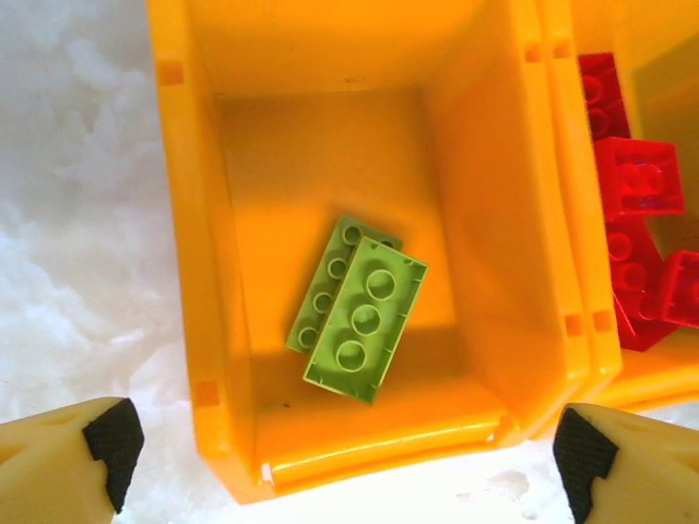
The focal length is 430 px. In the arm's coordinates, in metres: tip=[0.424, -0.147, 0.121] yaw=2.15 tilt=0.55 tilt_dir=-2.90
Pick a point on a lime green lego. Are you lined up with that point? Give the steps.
Lime green lego: at (351, 359)
Going straight down, the gripper lands at: (303, 361)
Offset right in the image ≈ 0.019 m
Offset up in the image ≈ 0.000 m
Image right, in the arm's axes = (cos(yaw), sin(yaw)) = (cos(2.15), sin(2.15)) = (-0.547, 0.837)
Image up, in the arm's axes = (-sin(yaw), cos(yaw)) = (-0.837, -0.547)
Move = offset right × image right + offset up × image up = 0.019 × (-0.547, 0.837) + 0.000 × (-0.837, -0.547) = (-0.010, 0.016) m
Goal = tip + move = (0.424, -0.147) + (-0.010, 0.016) = (0.414, -0.131) m
Length of the move = √((-0.010)² + 0.016²) = 0.019 m
Lined up (within 0.02 m)? 0.019 < 0.02, so yes
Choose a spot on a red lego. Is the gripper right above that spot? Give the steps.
Red lego: at (637, 169)
Going straight down, the gripper lands at: (303, 361)
Offset right in the image ≈ 0.137 m
Offset up in the image ≈ 0.081 m
Image right, in the arm's axes = (cos(yaw), sin(yaw)) = (cos(2.15), sin(2.15)) = (-0.547, 0.837)
Image up, in the arm's axes = (-sin(yaw), cos(yaw)) = (-0.837, -0.547)
Move = offset right × image right + offset up × image up = 0.137 × (-0.547, 0.837) + 0.081 × (-0.837, -0.547) = (-0.143, 0.070) m
Goal = tip + move = (0.424, -0.147) + (-0.143, 0.070) = (0.281, -0.077) m
Length of the move = √((-0.143)² + 0.070²) = 0.159 m
Lined up (within 0.02 m)? 0.159 ≥ 0.02, so no
